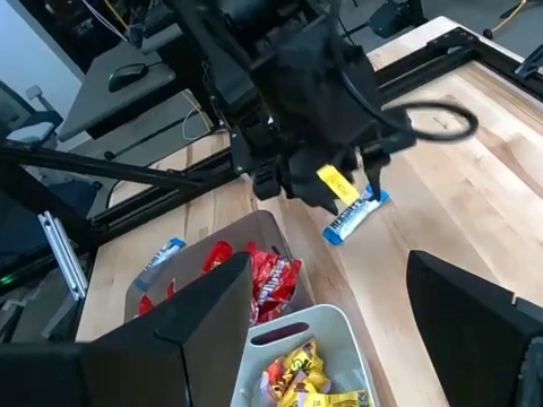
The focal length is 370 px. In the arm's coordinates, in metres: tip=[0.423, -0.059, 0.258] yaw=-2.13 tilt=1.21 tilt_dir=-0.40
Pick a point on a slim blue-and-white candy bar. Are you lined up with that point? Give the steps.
Slim blue-and-white candy bar: at (359, 214)
Spot straight below the gripper: below the picture
Gap right in the picture ≈ -0.033 m
Gap up in the picture ≈ 0.256 m
Picture right, in the arm's axes = (cos(yaw), sin(yaw)) = (cos(-2.13), sin(-2.13)) = (-0.531, -0.848)
Picture up, in the arm's axes = (-sin(yaw), cos(yaw)) = (0.848, -0.531)
Move = gap right * picture right + gap up * picture up = -0.033 * (-0.531, -0.848) + 0.256 * (0.848, -0.531) = (0.235, -0.108) m
New position = tip + move = (0.423, -0.059) + (0.235, -0.108) = (0.658, -0.167) m
Distance to move = sqrt(0.235^2 + (-0.108)^2) = 0.259 m
Lined up (within 0.02 m)? 0.259 >= 0.02, so no
